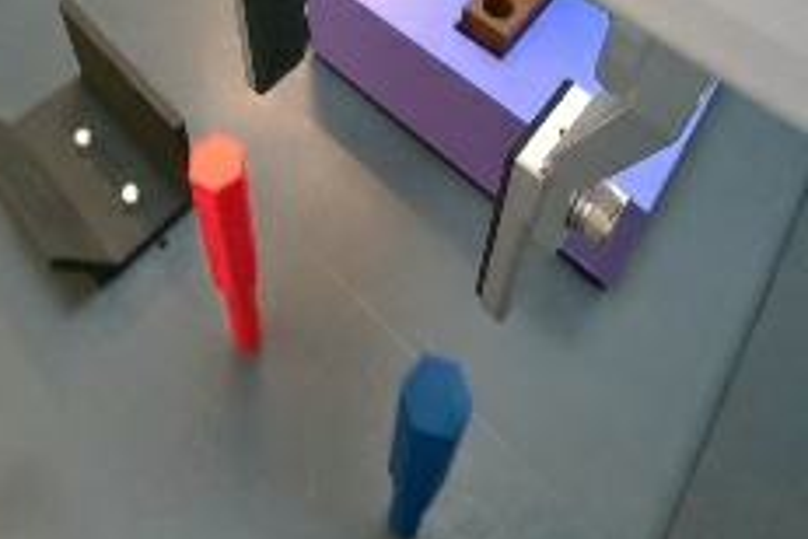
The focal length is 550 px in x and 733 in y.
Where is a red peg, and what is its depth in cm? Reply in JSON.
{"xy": [218, 176], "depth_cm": 20.5}
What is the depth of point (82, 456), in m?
0.260
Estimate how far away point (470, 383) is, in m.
0.281
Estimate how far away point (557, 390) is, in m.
0.281
